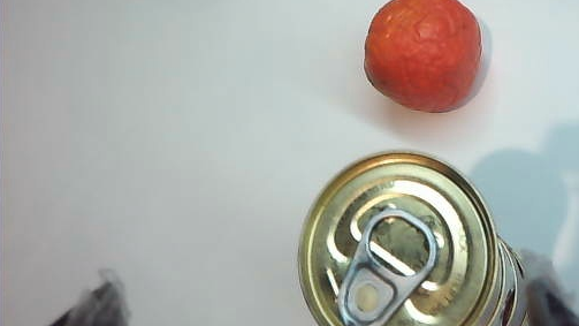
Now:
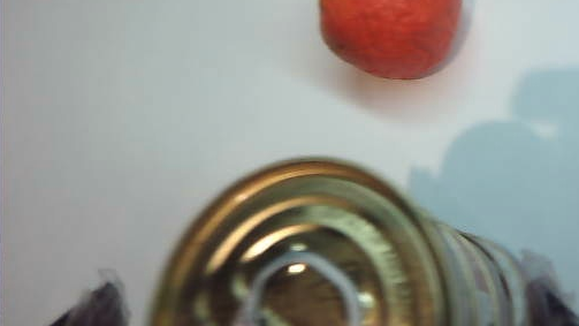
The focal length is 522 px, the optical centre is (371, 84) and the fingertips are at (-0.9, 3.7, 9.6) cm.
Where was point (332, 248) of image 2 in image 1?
[415, 208]
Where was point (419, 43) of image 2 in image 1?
[448, 81]
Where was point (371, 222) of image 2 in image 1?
[440, 192]
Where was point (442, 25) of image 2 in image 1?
[467, 68]
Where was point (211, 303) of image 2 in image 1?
[336, 240]
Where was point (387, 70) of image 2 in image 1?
[420, 103]
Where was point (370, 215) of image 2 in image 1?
[439, 188]
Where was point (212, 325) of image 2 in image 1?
[338, 254]
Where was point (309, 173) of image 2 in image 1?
[399, 160]
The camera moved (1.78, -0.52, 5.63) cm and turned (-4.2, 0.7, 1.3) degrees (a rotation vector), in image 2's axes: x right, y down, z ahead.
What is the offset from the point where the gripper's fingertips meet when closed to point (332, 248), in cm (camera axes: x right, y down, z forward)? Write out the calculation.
In image 1: (415, 208)
Lens distortion: small
Corrected for the turn = (415, 208) rotated by (4.2, -0.7, -1.3) degrees = (410, 167)
Shift in y = 167 - 248 = -81 px
Pixels from centre = 167 - 84 = 83 px
Depth = (focal length × move down - pixels from centre × move ahead) / shift = (522 × (-0.52) - 83 × 5.63) / (-81) = (-271.44 - 467.29) / (-81) = -738.73 / (-81) = 9.1 cm
Right of the camera = (x - centre x) × depth / focal length = (332 - 371) × 9.1 / 522 = -0.7 cm
Down from the camera = (y - centre y) × depth / focal length = (248 - 84) × 9.1 / 522 = 2.9 cm
From the fingertips = (right, down, depth) - fingertips = (-0.7, 2.9, 9.1) - (-0.9, 3.7, 9.6) = (0.2, -0.8, -0.5) cm
Between the fingers? yes
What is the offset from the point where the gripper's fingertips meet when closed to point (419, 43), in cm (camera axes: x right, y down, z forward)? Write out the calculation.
In image 1: (448, 81)
Lens distortion: small
Corrected for the turn = (448, 81) rotated by (4.2, -0.7, -1.3) degrees = (441, 41)
Shift in x = 441 - 419 = 22 px
Pixels from centre = 441 - 371 = 70 px
Depth = (focal length × move right - pixels from centre × move ahead) / shift = (522 × 1.78 - 70 × 5.63) / 22 = (929.16 - 394.1) / 22 = 535.06 / 22 = 24.3 cm
Right of the camera = (x - centre x) × depth / focal length = (419 - 371) × 24.3 / 522 = 2.2 cm
Down from the camera = (y - centre y) × depth / focal length = (43 - 84) × 24.3 / 522 = -1.9 cm
From the fingertips = (right, down, depth) - fingertips = (2.2, -1.9, 24.3) - (-0.9, 3.7, 9.6) = (3.1, -5.6, 14.7) cm
Between the fingers? no
